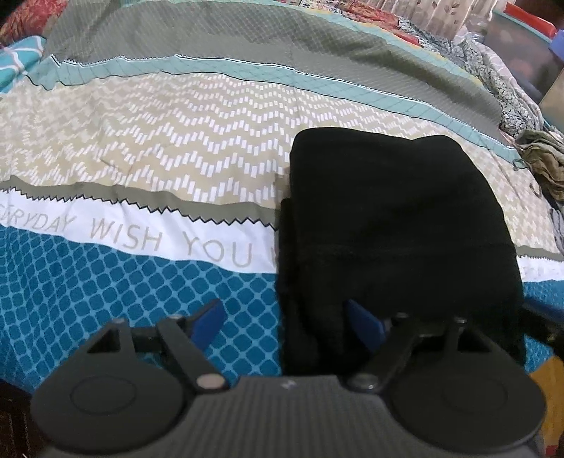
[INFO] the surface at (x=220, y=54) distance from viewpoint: 0.404 m
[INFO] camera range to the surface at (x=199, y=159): 0.237 m
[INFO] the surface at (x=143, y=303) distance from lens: 0.155 m
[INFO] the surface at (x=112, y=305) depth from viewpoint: 0.145 m
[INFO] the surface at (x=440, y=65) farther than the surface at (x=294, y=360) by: 0.374 m
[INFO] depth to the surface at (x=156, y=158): 0.222 m
